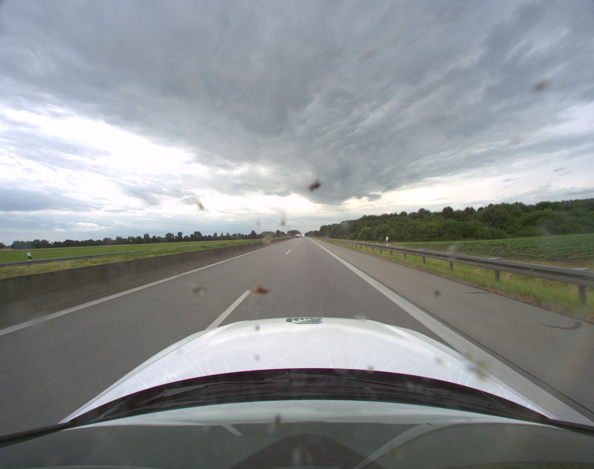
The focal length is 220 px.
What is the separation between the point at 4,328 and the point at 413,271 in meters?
10.9

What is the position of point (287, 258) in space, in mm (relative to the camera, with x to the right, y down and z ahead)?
(-919, 1694, 15236)

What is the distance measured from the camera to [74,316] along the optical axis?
4533mm

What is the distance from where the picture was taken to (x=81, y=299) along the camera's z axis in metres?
5.46

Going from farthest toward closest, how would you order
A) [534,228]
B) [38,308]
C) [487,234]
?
[534,228]
[487,234]
[38,308]

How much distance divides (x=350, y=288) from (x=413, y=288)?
1.71 metres

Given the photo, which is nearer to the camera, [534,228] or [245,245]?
[245,245]

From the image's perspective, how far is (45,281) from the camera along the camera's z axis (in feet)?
16.2

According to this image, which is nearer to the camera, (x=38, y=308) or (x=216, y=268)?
(x=38, y=308)

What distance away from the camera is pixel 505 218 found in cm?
6593

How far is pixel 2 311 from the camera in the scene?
4.14 metres

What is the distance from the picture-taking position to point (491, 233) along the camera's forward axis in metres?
61.5

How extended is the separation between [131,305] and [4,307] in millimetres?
1933

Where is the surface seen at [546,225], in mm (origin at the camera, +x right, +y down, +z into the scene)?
(75694, -2456, 68653)

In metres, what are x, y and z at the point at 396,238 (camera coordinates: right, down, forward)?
(28.25, 1.48, 65.90)

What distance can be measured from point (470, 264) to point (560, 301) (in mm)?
2779

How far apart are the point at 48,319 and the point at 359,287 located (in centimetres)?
698

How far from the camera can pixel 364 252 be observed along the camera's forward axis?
1778cm

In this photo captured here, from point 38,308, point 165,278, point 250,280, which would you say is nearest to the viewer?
point 38,308

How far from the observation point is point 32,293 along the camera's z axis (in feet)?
15.2

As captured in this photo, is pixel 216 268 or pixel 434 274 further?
pixel 216 268

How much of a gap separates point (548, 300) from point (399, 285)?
2939mm

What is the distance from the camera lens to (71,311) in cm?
481
